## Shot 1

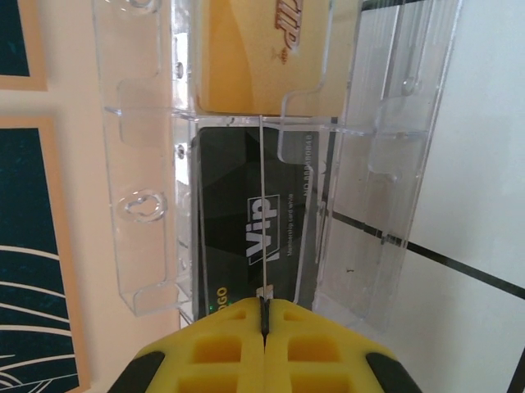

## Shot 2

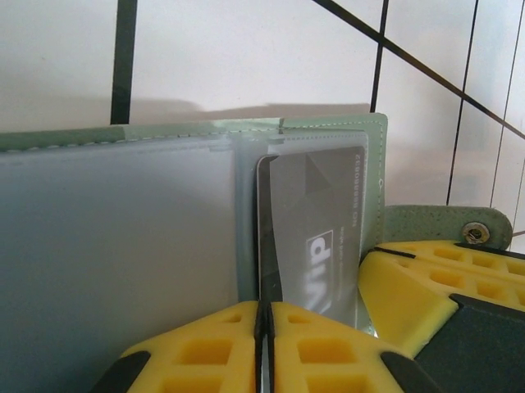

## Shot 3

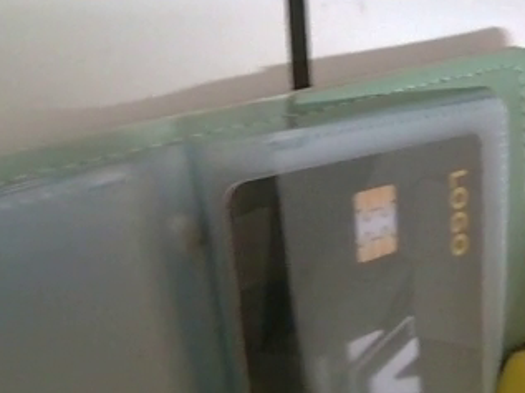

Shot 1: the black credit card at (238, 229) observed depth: 132 mm
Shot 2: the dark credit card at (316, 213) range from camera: 104 mm
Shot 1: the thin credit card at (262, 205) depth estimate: 132 mm
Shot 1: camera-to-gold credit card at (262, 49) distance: 111 mm
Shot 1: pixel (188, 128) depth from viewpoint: 119 mm
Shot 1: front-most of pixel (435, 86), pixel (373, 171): Pixel (435, 86)
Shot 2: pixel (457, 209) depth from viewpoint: 134 mm
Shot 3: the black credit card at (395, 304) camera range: 107 mm
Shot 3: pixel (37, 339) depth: 80 mm
